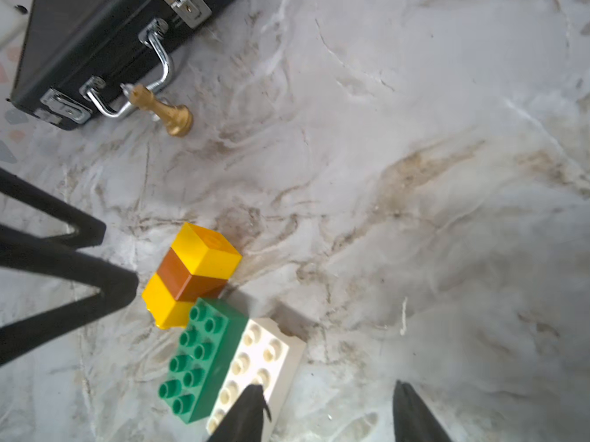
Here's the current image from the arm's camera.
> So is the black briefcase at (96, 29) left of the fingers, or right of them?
Pretty sure it's left.
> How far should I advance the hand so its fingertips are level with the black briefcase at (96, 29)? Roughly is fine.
Still 27 centimeters.
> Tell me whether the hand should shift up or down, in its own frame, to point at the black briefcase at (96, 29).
Go up.
